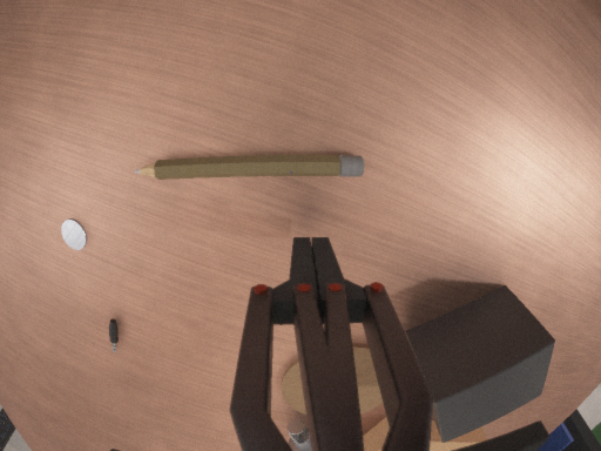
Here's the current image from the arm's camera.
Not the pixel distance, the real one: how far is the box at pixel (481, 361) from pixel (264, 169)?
161 mm.
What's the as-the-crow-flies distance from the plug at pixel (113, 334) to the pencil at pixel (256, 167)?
166 mm.
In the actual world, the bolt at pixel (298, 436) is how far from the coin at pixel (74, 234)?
228 mm.
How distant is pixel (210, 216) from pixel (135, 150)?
56 mm.
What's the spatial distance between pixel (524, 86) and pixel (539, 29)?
42 mm.
